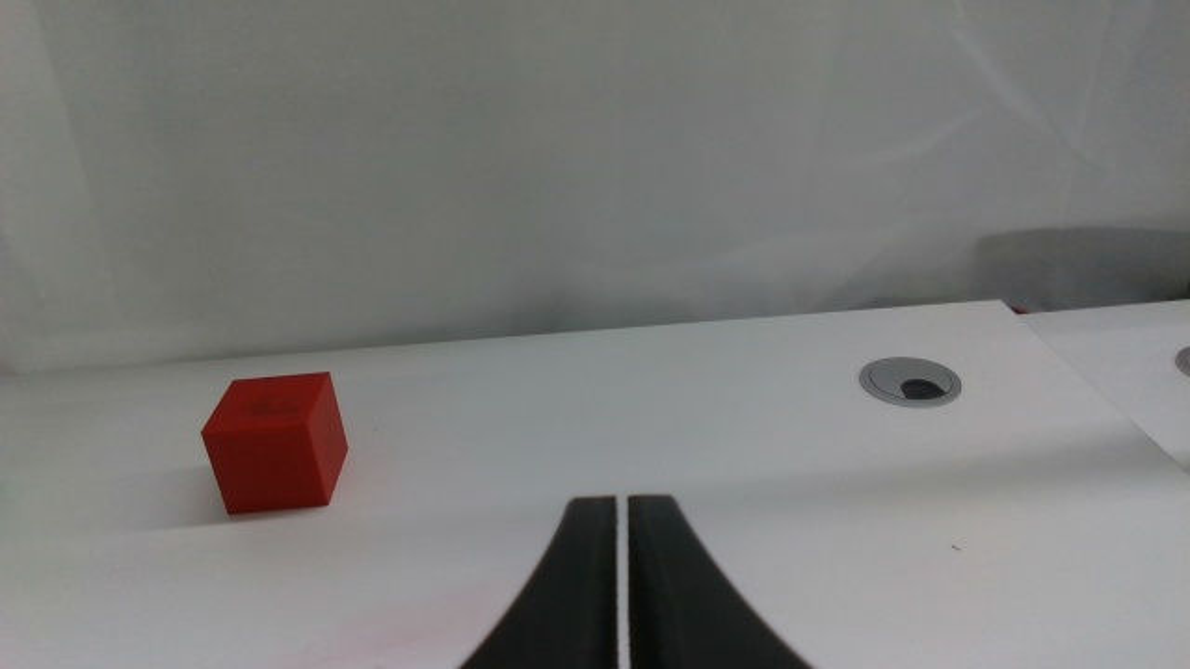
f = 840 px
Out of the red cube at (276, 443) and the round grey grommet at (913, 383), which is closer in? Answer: The red cube.
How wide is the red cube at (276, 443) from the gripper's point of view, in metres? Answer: 0.07 metres.
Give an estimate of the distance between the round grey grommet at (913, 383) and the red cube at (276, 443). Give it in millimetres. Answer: 354 millimetres.
